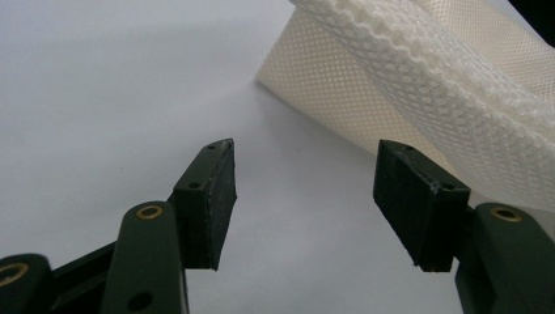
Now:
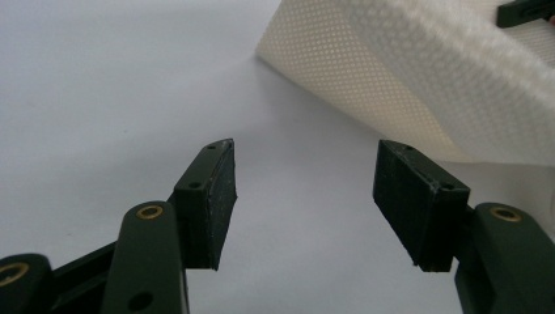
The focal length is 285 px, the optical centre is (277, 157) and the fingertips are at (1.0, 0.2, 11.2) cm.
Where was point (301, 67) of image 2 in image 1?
[304, 94]
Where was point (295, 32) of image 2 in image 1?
[297, 59]
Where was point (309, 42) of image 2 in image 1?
[312, 69]
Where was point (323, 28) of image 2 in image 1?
[327, 56]
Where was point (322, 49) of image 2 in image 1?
[325, 76]
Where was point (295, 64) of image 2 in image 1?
[297, 91]
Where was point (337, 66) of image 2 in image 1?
[340, 93]
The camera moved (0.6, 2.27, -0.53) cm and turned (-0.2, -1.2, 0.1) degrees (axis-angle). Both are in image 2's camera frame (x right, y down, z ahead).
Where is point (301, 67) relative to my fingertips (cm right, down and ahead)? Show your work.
Match in image 1: (304, 94)
Lens distortion: small
Corrected for the turn = (304, 94) rotated by (0.2, 1.2, -0.1) degrees = (310, 93)
Shift in y = 93 - 67 = 26 px
Pixels from centre = 93 - 157 = -64 px
Depth = (focal length * move down - pixels from centre * move ahead) / shift = (285 * 2.27 - (-64) * (-0.53)) / 26 = (646.95 - 33.92) / 26 = 613.03 / 26 = 23.6 cm
Right of the camera = (x - centre x) * depth / focal length = (301 - 277) * 23.6 / 285 = 2.0 cm
Down from the camera = (y - centre y) * depth / focal length = (67 - 157) * 23.6 / 285 = -7.5 cm
Offset = (right, down, depth) - fingertips = (2.0, -7.5, 23.6) - (1.0, 0.2, 11.2) = (1.0, -7.7, 12.4) cm
Would closing now pinch that exact spot? no
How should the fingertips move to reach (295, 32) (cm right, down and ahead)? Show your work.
Match in image 1: (297, 59)
Lens distortion: small
Corrected for the turn = (297, 59) rotated by (0.2, 1.2, -0.1) degrees = (303, 58)
Shift in y = 58 - 32 = 26 px
Pixels from centre = 58 - 157 = -99 px
Depth = (focal length * move down - pixels from centre * move ahead) / shift = (285 * 2.27 - (-99) * (-0.53)) / 26 = (646.95 - 52.47) / 26 = 594.48 / 26 = 22.9 cm
Right of the camera = (x - centre x) * depth / focal length = (295 - 277) * 22.9 / 285 = 1.4 cm
Down from the camera = (y - centre y) * depth / focal length = (32 - 157) * 22.9 / 285 = -10.0 cm
Offset = (right, down, depth) - fingertips = (1.4, -10.0, 22.9) - (1.0, 0.2, 11.2) = (0.4, -10.2, 11.7) cm
Would closing now pinch that exact spot? no
